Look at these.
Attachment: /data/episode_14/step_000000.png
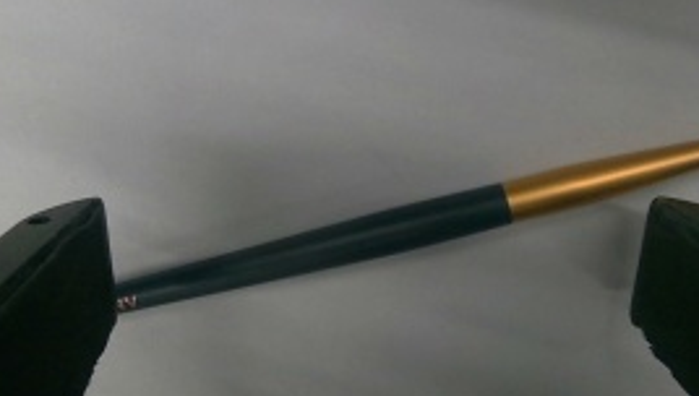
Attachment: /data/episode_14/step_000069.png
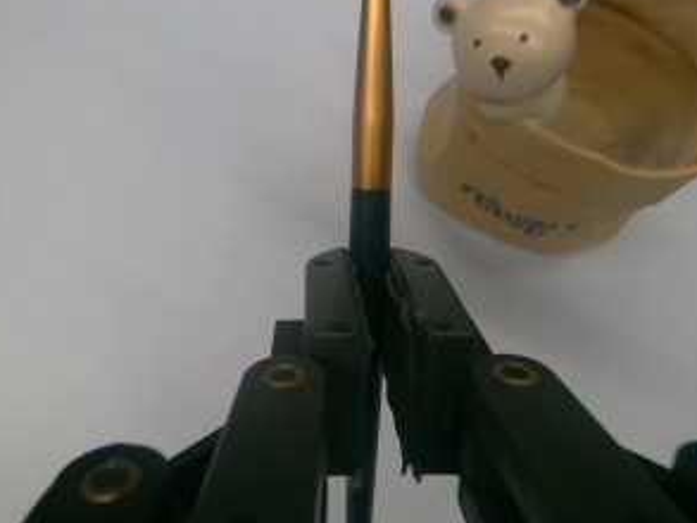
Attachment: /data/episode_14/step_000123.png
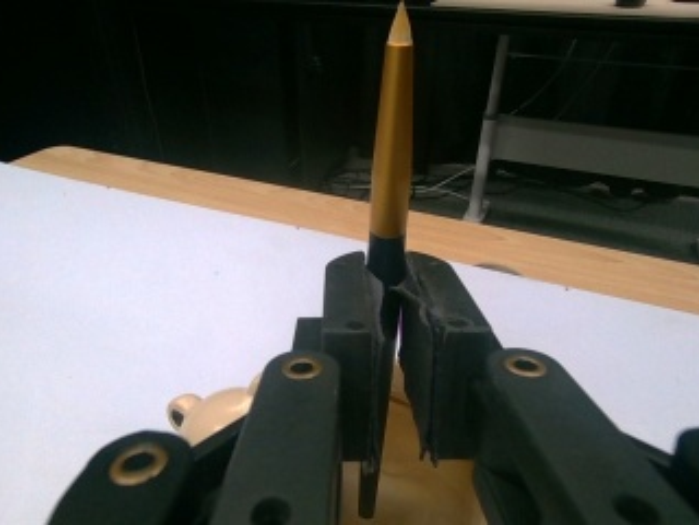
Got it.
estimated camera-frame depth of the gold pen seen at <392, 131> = 78 mm
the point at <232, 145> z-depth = 1542 mm
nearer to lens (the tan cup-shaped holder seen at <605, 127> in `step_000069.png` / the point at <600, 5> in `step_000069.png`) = the point at <600, 5> in `step_000069.png`
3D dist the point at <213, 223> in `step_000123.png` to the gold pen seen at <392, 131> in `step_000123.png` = 327 mm
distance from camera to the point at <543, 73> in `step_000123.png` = 1653 mm
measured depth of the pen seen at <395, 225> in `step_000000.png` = 103 mm
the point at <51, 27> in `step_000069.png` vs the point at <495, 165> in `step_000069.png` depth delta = 77 mm
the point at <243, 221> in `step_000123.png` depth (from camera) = 389 mm
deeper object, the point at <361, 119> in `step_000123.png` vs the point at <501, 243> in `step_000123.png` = the point at <361, 119> in `step_000123.png`
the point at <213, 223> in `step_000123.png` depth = 383 mm
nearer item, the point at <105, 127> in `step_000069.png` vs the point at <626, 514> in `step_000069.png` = the point at <626, 514> in `step_000069.png`
